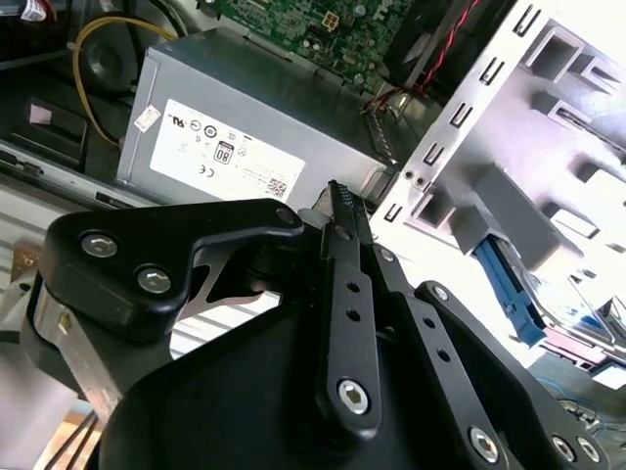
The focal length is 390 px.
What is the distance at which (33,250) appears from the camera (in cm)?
43.9

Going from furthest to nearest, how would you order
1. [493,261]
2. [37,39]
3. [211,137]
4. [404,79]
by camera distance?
[493,261]
[37,39]
[404,79]
[211,137]

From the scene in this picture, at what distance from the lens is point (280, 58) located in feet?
1.050

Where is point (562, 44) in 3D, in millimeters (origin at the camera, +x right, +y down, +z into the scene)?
(185, -138, 282)

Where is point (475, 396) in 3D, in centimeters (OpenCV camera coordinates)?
(3.3, 3.3, 7.7)

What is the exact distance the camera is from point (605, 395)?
1.753 meters

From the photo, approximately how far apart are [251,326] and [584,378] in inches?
83.56

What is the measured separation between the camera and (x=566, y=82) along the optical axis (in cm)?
32.0

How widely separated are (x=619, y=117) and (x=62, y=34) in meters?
0.467

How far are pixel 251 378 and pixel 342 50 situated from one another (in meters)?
0.296

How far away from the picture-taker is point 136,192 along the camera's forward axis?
22.3 cm

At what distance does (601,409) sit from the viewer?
71.29 inches

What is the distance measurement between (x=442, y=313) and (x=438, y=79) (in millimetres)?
124

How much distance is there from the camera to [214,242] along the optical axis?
0.095 meters

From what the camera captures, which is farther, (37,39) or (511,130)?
(511,130)

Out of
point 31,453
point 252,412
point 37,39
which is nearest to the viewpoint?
point 252,412

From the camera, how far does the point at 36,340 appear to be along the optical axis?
8.7 centimetres

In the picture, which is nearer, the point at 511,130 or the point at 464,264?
the point at 511,130

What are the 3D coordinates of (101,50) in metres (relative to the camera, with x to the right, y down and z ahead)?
(-0.177, -0.152, 0.322)

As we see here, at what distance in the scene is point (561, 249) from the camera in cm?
24.6

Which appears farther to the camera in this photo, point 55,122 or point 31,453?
point 31,453

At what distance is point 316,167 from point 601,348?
252 mm

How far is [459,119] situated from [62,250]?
0.169m
